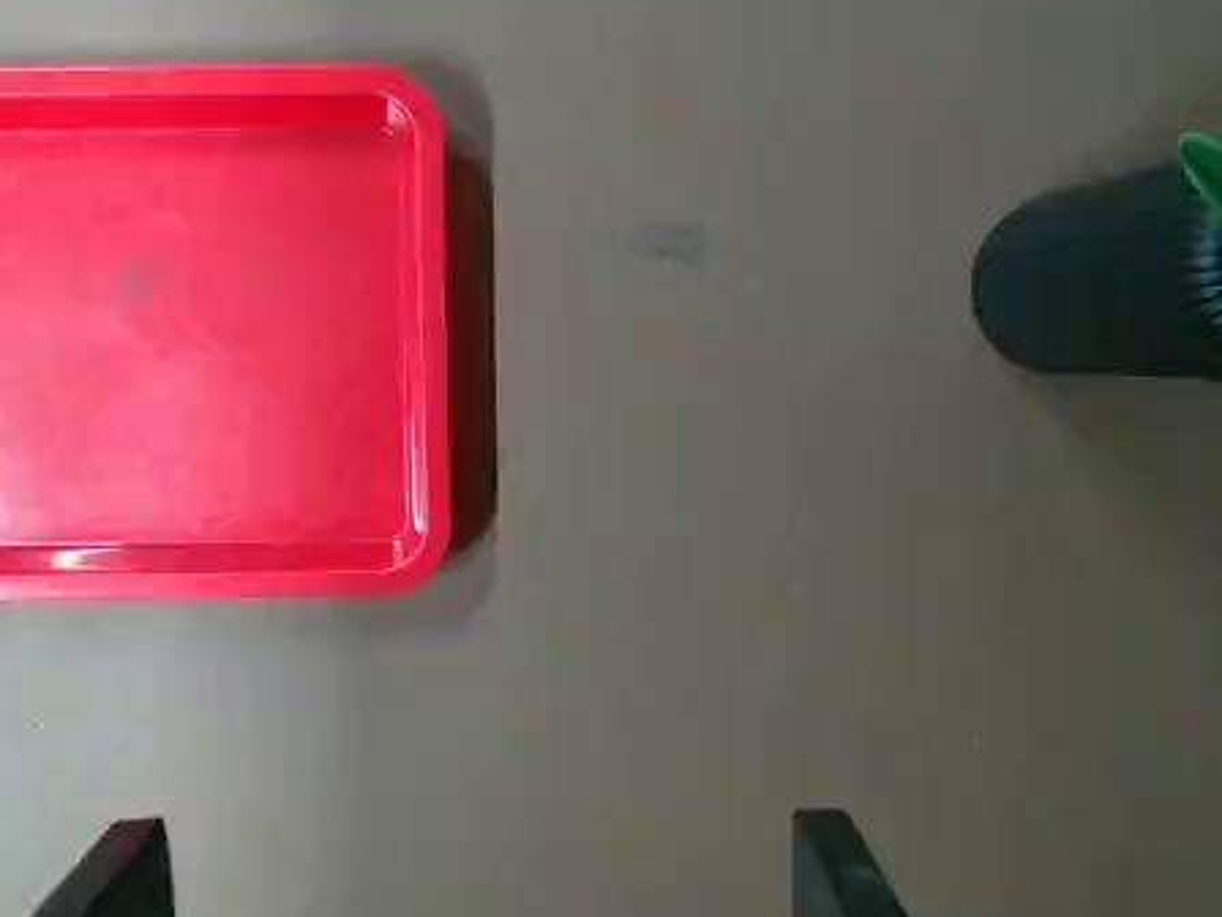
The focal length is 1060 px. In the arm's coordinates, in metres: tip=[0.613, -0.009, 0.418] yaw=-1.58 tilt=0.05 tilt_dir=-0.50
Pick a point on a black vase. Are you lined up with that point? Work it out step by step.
Black vase: at (1111, 277)
Going straight down, the gripper lands at: (519, 496)
Gap right in the picture ≈ 0.245 m
Gap up in the picture ≈ 0.103 m
Picture right, in the arm's axes = (cos(yaw), sin(yaw)) = (cos(-1.58), sin(-1.58)) = (-0.009, -1.000)
Picture up, in the arm's axes = (-sin(yaw), cos(yaw)) = (1.000, -0.009)
Move = gap right × picture right + gap up × picture up = 0.245 × (-0.009, -1.000) + 0.103 × (1.000, -0.009) = (0.101, -0.246) m
New position = tip + move = (0.613, -0.009) + (0.101, -0.246) = (0.714, -0.255) m
Distance to move = √(0.101² + (-0.246)²) = 0.266 m
Lined up (within 0.02 m)? 0.266 ≥ 0.02, so no
